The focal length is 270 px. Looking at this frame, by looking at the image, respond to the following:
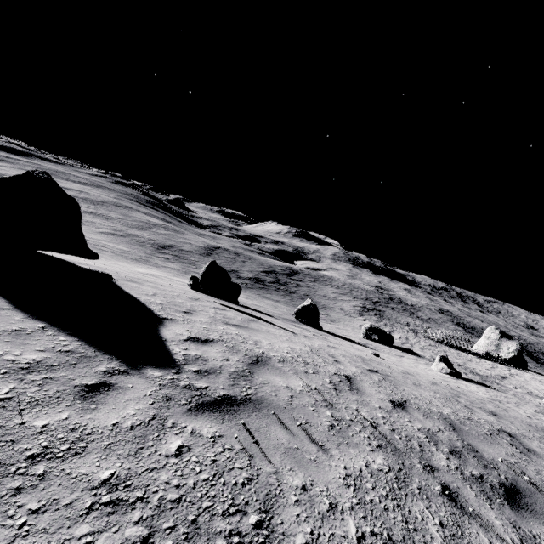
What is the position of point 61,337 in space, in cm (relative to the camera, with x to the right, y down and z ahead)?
(-270, 83, 349)

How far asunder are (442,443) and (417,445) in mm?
779

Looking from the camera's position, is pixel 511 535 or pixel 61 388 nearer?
pixel 61 388

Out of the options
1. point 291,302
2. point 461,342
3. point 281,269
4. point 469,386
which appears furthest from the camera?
point 281,269

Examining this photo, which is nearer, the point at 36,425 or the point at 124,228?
the point at 36,425

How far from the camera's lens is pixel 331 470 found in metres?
2.81

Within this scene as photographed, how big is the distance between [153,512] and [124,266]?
2071 centimetres

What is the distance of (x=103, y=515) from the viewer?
165 centimetres

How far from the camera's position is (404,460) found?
3527 millimetres

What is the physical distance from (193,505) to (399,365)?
13.1 metres

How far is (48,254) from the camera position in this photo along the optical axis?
9188 mm

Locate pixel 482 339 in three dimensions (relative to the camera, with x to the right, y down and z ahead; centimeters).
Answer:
(3306, 1062, 4275)

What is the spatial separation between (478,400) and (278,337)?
8061mm

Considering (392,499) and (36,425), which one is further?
(392,499)

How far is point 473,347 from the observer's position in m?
43.4

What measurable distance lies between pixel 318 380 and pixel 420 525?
2643mm

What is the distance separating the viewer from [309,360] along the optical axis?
20.4 feet

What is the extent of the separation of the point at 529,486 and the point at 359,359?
16.4ft

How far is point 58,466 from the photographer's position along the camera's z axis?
72.7 inches

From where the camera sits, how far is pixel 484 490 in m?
3.55

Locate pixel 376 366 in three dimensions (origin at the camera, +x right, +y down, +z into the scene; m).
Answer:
(3.43, 3.10, 8.89)

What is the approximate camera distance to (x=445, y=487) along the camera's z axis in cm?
329

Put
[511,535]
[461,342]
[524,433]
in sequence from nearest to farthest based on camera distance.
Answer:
[511,535] < [524,433] < [461,342]
